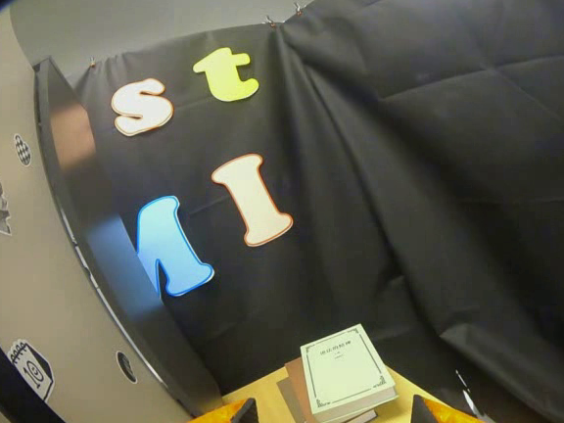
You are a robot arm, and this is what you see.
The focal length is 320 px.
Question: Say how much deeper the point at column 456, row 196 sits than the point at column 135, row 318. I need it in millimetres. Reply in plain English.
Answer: The point at column 456, row 196 is 331 mm farther back.

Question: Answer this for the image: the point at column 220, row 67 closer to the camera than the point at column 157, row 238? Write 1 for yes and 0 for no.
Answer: 0

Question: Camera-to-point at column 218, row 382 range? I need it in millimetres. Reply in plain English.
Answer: 834 mm, roughly.

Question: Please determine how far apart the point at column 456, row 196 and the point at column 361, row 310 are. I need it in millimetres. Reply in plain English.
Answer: roughly 531 mm

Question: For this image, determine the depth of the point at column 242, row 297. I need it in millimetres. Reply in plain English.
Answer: Close to 908 mm.

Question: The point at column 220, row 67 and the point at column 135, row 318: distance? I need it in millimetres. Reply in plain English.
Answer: 1001 mm or so.

